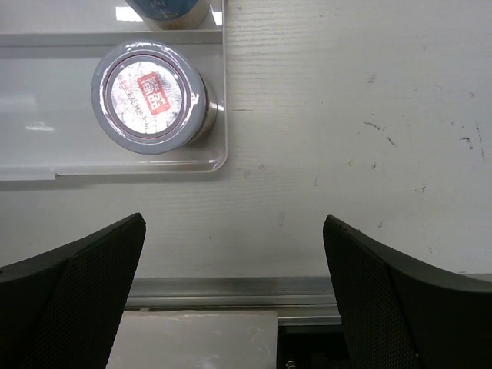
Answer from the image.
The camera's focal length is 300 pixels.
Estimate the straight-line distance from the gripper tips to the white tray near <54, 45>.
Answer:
22.2 cm
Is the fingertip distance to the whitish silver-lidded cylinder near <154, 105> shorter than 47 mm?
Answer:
no
